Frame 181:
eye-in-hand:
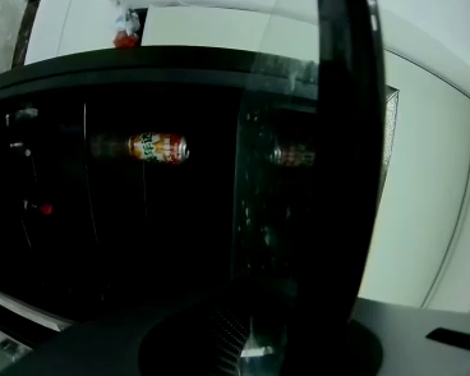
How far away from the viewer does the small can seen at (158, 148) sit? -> 0.347 metres
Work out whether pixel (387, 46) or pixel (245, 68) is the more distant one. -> pixel (387, 46)
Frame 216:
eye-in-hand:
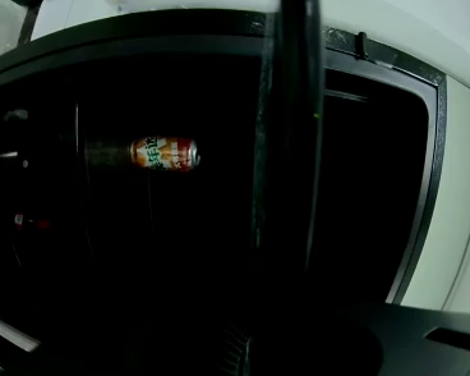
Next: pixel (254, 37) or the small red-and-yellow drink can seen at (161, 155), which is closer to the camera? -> pixel (254, 37)
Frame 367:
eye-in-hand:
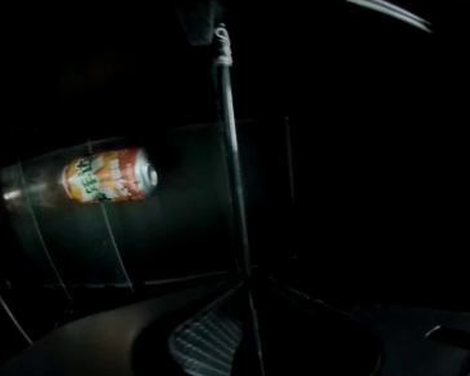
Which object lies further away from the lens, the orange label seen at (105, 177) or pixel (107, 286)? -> pixel (107, 286)
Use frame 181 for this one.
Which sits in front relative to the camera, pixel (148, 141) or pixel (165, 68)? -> pixel (165, 68)
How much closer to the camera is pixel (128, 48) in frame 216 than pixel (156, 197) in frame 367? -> 0.197 metres
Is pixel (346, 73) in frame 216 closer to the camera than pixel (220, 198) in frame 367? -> yes
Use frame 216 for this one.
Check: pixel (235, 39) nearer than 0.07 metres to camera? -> no
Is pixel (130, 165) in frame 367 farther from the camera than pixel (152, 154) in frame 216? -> no
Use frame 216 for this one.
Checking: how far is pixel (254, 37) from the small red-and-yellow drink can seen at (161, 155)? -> 0.245 metres
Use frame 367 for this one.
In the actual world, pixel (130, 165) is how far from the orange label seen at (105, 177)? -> 0.033 metres
